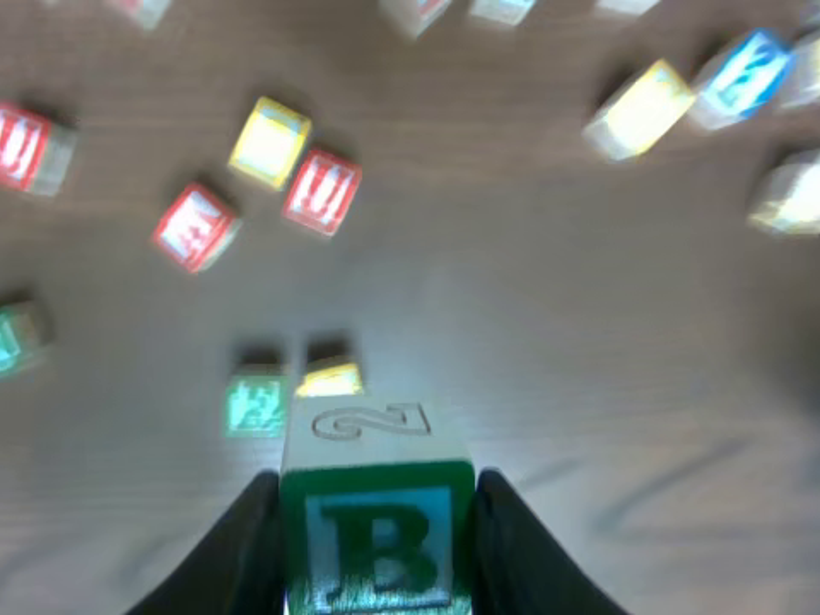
how wide the red-faced cube at (325, 185) is, in centimeters? Return JSON.

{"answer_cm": 3.0}

Which of the red-faced cube at (325, 185) and the block at (380, 475) is the camera farther from? Return JSON.

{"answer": "red-faced cube"}

